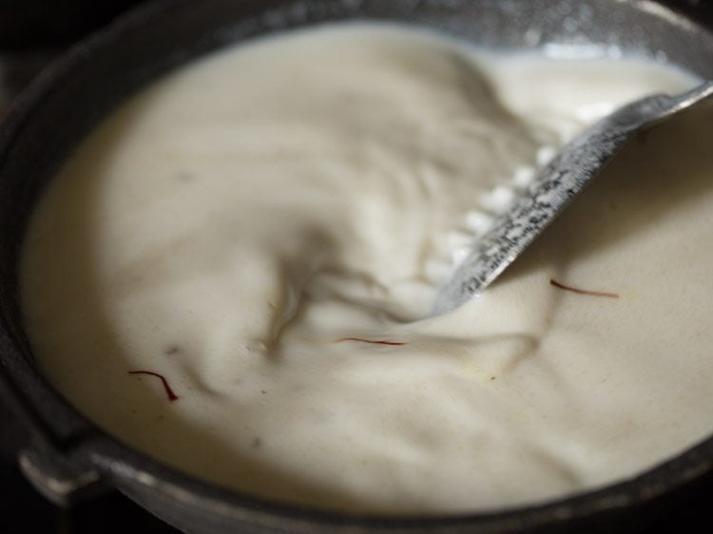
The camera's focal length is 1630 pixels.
Which lies at a shorter distance from the camera: the surface at (235,84) or the surface at (426,353)?
Answer:
The surface at (426,353).
please estimate depth for the red saffron thread seen at (371,341)
Answer in cm.
Answer:
~51.2 centimeters.
Work out how far the surface at (189,218) is from the camera's viewpoint. Answer in cm.
Answer:
~55.6 centimeters.
What's the z-distance of the surface at (226,193) from the camera, in cm?
Answer:
~56.7 centimeters.
For the log: distance between the surface at (235,84) and the red saffron thread seen at (371,341), in cm?
Answer:
~15.4 centimeters.
